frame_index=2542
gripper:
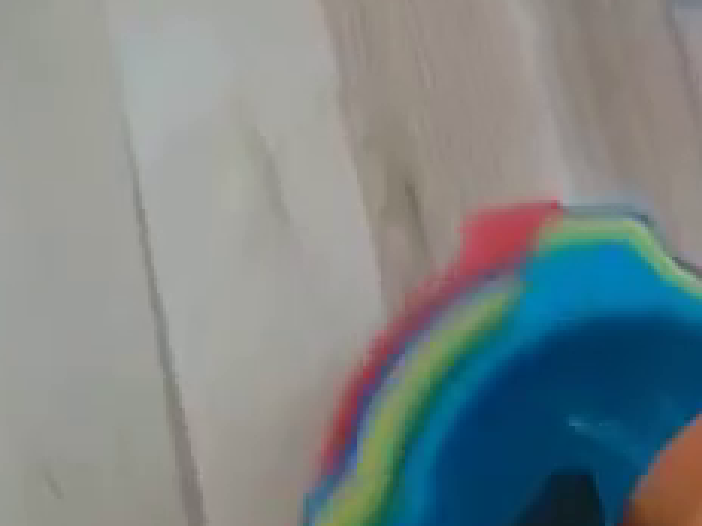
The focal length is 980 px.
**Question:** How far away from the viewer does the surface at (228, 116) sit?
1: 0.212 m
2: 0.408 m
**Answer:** 1: 0.212 m

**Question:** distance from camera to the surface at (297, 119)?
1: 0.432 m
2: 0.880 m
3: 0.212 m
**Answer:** 3: 0.212 m

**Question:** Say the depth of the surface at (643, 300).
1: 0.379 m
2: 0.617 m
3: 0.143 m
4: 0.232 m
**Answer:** 3: 0.143 m

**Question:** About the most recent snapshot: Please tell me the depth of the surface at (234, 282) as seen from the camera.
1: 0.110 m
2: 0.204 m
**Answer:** 2: 0.204 m

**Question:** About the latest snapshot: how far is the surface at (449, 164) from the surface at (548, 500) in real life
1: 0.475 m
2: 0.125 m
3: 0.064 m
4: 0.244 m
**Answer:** 2: 0.125 m

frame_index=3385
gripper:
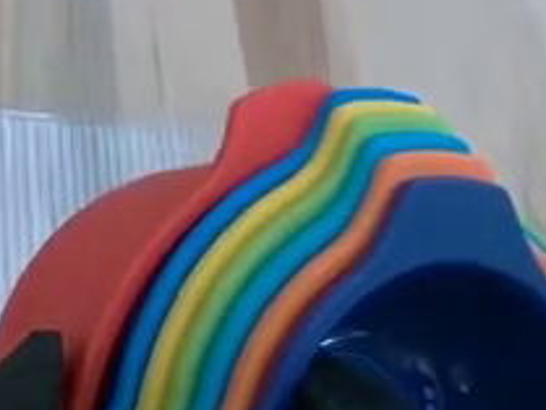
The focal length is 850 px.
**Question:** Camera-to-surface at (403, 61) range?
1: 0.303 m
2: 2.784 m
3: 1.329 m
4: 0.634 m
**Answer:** 1: 0.303 m

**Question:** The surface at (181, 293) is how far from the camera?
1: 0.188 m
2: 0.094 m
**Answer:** 2: 0.094 m

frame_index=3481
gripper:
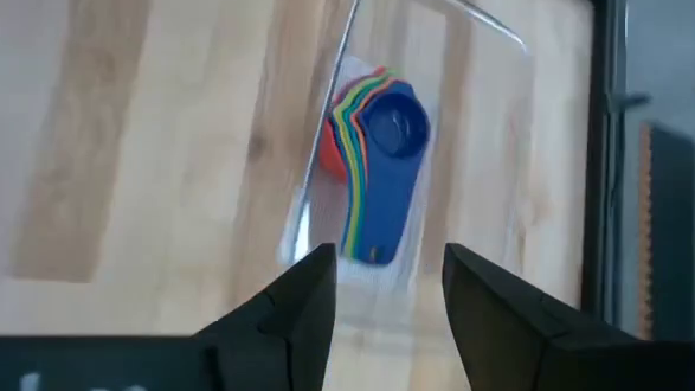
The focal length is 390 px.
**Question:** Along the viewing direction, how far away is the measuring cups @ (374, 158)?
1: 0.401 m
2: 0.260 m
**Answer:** 2: 0.260 m

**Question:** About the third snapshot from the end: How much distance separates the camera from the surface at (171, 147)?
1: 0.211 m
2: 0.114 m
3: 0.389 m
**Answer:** 1: 0.211 m

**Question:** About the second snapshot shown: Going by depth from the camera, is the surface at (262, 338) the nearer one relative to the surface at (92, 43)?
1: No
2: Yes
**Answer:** 2: Yes

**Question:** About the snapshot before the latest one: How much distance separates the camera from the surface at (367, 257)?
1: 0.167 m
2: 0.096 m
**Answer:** 2: 0.096 m

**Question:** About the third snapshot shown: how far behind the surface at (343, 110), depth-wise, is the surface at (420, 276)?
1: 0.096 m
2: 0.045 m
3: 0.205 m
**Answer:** 1: 0.096 m

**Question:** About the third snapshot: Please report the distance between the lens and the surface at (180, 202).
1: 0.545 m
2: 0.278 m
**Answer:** 2: 0.278 m

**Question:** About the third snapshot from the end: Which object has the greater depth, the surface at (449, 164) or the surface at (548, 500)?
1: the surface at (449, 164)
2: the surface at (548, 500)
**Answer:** 1: the surface at (449, 164)

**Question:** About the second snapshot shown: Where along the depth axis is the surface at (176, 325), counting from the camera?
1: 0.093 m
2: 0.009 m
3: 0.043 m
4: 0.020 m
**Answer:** 1: 0.093 m

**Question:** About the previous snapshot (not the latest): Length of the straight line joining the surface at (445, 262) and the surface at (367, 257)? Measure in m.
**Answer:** 0.011 m

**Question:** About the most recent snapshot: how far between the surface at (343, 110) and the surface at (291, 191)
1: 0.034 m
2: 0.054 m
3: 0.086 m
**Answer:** 3: 0.086 m

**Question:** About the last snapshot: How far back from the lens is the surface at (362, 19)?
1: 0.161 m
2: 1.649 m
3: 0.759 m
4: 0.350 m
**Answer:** 4: 0.350 m

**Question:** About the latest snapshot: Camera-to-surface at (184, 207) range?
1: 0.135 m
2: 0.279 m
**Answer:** 2: 0.279 m

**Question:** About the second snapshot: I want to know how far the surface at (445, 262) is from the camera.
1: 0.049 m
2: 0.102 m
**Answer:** 2: 0.102 m

